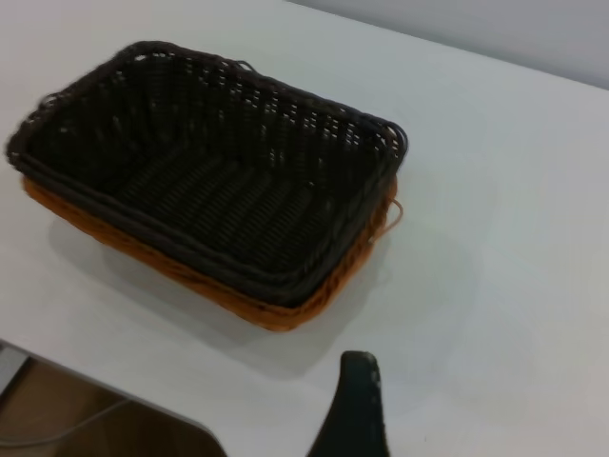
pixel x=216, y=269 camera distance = 0.428 m
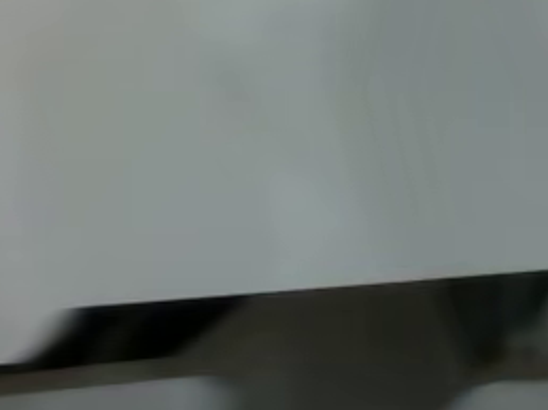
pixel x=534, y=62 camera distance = 0.415 m
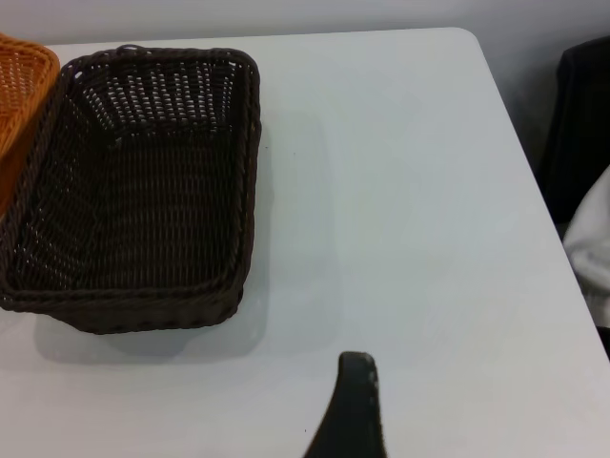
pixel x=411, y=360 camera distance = 0.498 m
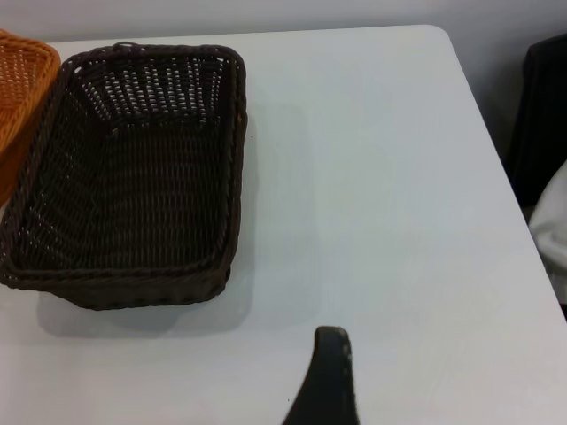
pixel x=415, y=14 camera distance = 0.788 m
